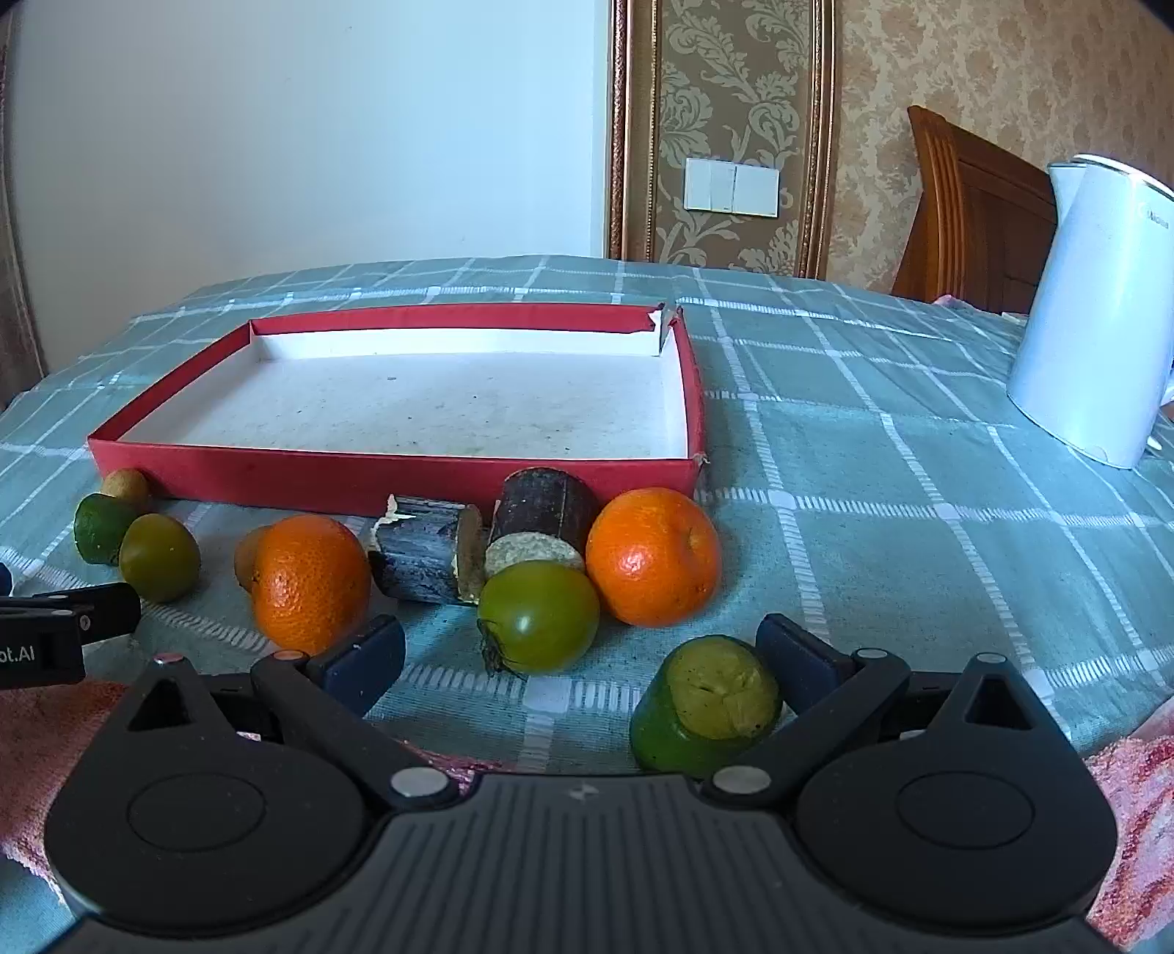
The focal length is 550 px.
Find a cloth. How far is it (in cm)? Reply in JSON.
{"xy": [878, 492], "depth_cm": 23.6}
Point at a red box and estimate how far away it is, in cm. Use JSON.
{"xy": [291, 412], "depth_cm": 28.9}
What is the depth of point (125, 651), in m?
0.143
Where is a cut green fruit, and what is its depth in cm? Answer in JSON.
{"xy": [711, 700], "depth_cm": 11.6}
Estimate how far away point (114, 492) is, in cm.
18.9
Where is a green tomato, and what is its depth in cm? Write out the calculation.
Location: (540, 607)
Endpoints: (478, 617), (599, 617)
Apparent span = 599 − 478 = 121 px
Physical span ≈ 3.3 cm
Distance from the camera = focal length × physical span ÷ apparent span = 550 × 3.3 ÷ 121 = 15.0 cm
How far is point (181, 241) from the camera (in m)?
0.724
